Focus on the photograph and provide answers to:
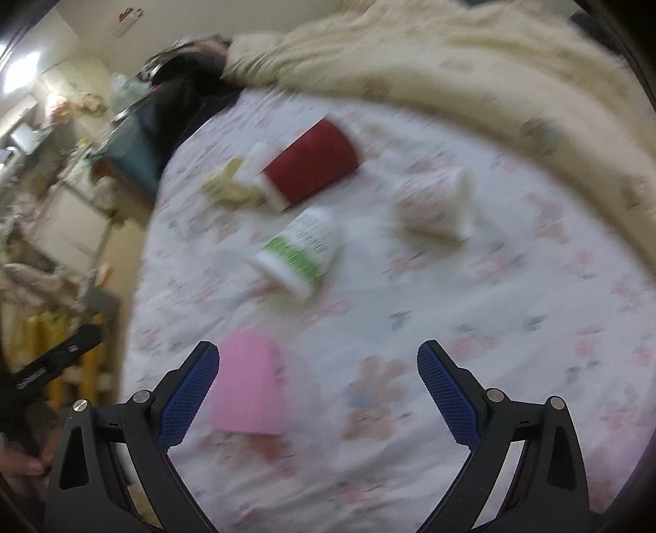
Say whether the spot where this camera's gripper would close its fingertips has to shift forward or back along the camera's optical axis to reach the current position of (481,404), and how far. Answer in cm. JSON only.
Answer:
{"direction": "back", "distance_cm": 6.7}

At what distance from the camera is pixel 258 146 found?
0.33 m

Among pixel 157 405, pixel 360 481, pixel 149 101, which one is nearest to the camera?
pixel 157 405

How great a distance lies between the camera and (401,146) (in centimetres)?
30.8

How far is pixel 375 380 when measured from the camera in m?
0.20

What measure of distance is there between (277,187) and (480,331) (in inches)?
10.70

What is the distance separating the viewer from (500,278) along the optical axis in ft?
0.63

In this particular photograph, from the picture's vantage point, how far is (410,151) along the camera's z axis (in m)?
0.30

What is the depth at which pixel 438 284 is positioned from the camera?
22.0 cm

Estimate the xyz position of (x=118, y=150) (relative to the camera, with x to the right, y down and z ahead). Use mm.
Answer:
(-466, -286, 400)

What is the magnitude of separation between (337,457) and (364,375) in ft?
0.26

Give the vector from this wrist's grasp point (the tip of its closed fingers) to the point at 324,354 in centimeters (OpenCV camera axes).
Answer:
(0.6, 4.1, 10.1)

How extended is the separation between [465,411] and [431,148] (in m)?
0.32

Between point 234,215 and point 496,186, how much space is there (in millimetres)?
362

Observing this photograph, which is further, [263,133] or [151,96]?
[151,96]

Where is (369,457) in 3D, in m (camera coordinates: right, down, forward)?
(0.043, 0.154, 0.166)

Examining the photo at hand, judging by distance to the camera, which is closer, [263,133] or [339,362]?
[339,362]

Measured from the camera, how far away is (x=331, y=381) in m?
0.21

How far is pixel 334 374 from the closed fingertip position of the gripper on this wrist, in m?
0.11

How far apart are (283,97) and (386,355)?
631 mm

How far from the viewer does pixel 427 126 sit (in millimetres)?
302

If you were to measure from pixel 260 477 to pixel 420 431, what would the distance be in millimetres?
158

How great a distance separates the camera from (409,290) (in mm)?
229

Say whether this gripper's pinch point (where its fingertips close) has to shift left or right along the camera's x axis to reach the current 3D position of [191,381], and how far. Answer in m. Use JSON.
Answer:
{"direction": "left", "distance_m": 0.052}

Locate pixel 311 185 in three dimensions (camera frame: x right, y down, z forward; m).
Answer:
(-0.008, -0.110, 0.306)

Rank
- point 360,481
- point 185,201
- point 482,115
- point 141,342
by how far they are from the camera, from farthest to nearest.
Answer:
point 185,201, point 141,342, point 482,115, point 360,481

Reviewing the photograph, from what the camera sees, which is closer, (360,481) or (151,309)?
(360,481)
